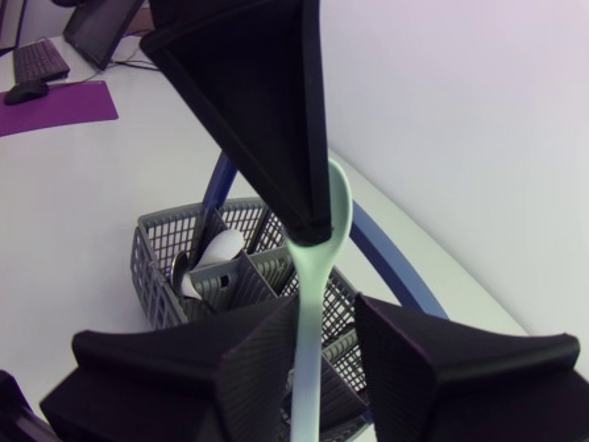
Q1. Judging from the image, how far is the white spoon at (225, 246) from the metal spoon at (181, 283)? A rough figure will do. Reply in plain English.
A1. Roughly 5 centimeters in a straight line.

